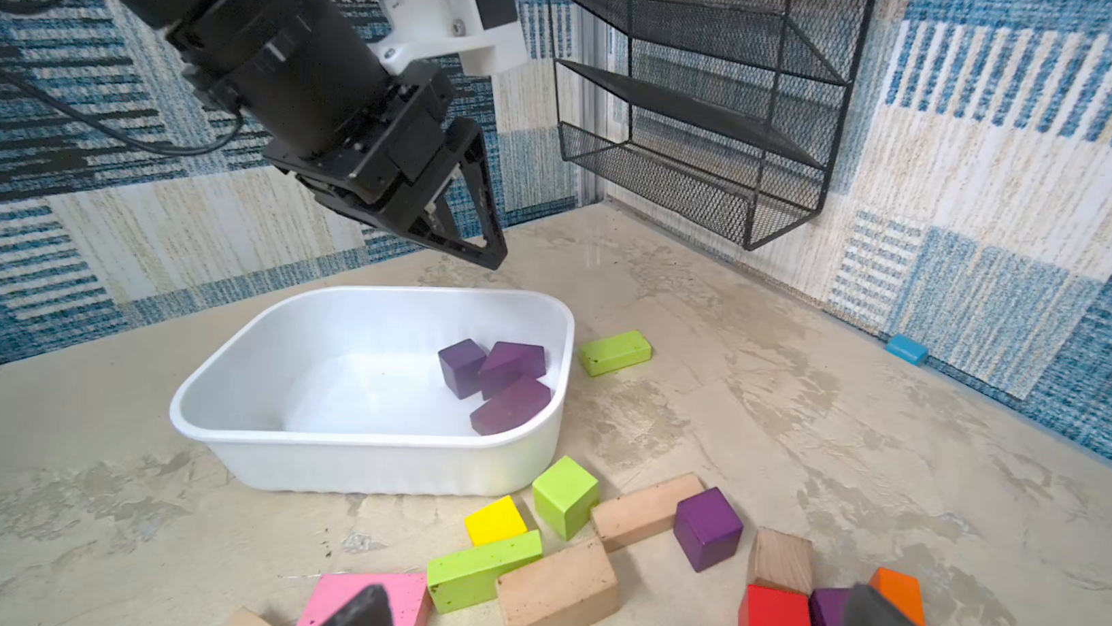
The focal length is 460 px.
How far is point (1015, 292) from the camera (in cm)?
39.5
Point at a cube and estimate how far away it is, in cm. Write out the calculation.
Location: (708, 530)
Edges: (679, 543), (736, 513)
Span in the image = √((736 − 679)² + (543 − 513)²) = 64 px
Real span ≈ 3.9 cm
Depth = focal length × real span / span in the image = 460 × 3.9 / 64 = 28.0 cm
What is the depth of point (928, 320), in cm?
45.5
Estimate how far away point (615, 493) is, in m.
0.32
